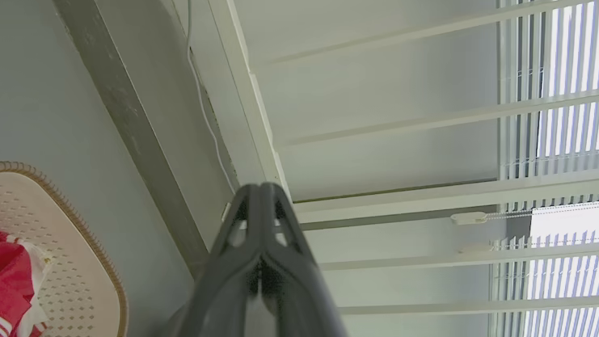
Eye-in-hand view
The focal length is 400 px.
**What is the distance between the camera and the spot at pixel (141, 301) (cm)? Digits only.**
69.2

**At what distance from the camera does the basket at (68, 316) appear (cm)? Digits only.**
44.9

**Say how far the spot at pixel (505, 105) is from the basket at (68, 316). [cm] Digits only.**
81.9

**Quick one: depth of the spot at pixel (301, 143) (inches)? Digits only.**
33.3

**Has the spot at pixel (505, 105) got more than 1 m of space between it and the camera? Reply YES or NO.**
NO

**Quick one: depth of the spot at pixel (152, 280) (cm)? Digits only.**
73.3

